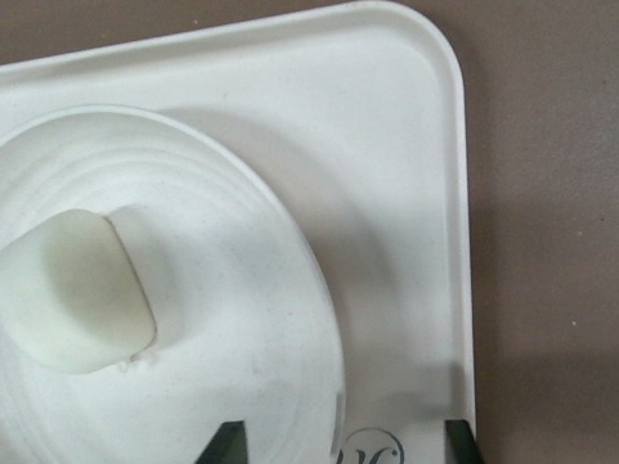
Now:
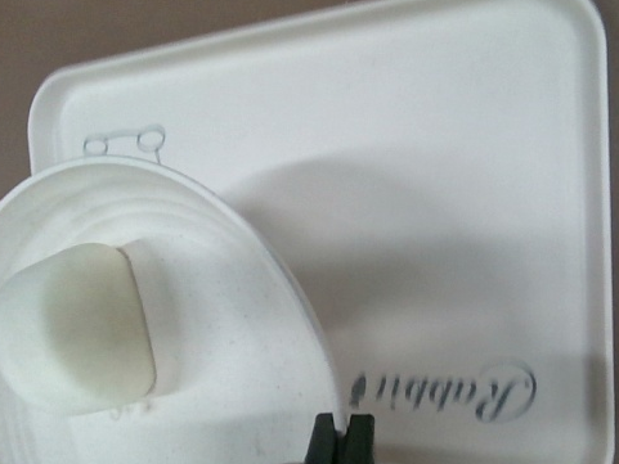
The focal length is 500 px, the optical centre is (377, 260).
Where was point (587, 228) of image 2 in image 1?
[451, 285]
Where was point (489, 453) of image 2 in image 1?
out of view
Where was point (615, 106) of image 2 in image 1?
[480, 150]
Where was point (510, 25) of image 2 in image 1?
[364, 58]
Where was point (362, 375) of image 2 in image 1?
hidden
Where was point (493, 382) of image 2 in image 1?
[360, 449]
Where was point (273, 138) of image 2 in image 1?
[119, 178]
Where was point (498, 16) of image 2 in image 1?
[352, 47]
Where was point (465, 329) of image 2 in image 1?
[328, 392]
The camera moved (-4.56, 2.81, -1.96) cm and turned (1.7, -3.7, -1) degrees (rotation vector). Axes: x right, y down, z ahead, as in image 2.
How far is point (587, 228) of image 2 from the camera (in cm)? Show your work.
Same point in image 1: (451, 285)
Lens distortion: small
Without the rotation = (451, 285) rotated by (-1.7, 3.7, 1) degrees = (484, 302)
Disparity in x = 484 - 587 = -103 px
Pixels from centre = 484 - 377 = 107 px
Depth = (focal length * move right - pixels from centre * move ahead) / disparity = (500 * (-4.56) - 107 * (-1.96)) / (-103) = (-2280 - (-209.72)) / (-103) = -2070.28 / (-103) = 20.1 cm
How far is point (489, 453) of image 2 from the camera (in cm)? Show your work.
Same point in image 1: out of view, so can't triangulate
Depth by eye: about 21.7 cm
